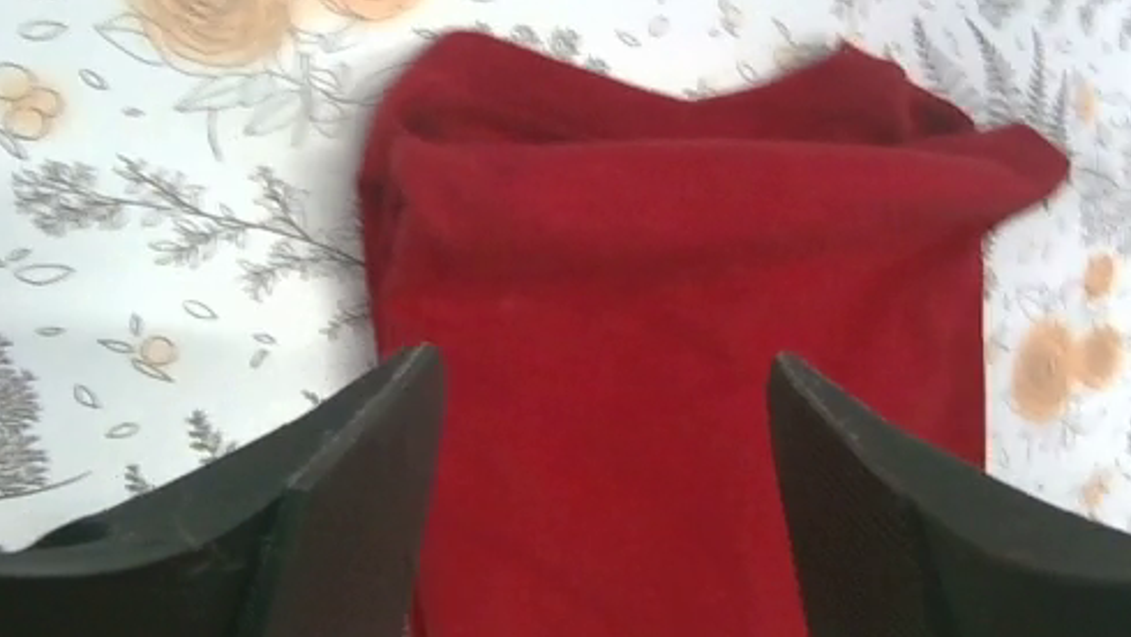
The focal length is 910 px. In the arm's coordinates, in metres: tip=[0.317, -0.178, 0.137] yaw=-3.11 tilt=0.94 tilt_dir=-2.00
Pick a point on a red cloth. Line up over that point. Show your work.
Red cloth: pixel (610, 248)
Going straight down, the gripper lands at: (395, 307)
Offset right in the picture ~ 0.054 m
Offset up in the picture ~ 0.015 m
Picture right, in the arm's axes = (cos(yaw), sin(yaw)) = (cos(-3.11), sin(-3.11)) = (-1.000, -0.032)
Picture up, in the arm's axes = (-sin(yaw), cos(yaw)) = (0.032, -1.000)
Move = offset right * picture right + offset up * picture up = 0.054 * (-1.000, -0.032) + 0.015 * (0.032, -1.000) = (-0.054, -0.017) m
Goal = tip + move = (0.317, -0.178) + (-0.054, -0.017) = (0.263, -0.195) m
Distance to move = sqrt((-0.054)**2 + (-0.017)**2) = 0.057 m
Lined up before the move (within 0.02 m)? 0.057 >= 0.02, so no
